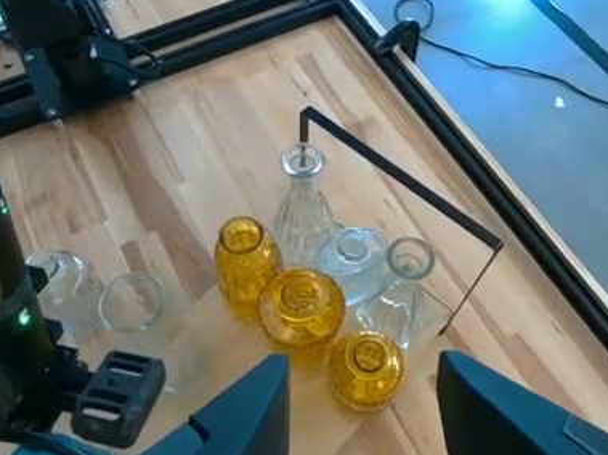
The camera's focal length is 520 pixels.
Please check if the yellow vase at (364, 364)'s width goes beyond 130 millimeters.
no
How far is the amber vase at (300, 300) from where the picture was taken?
~416 millimeters
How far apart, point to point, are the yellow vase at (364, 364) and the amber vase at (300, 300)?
~72 millimeters
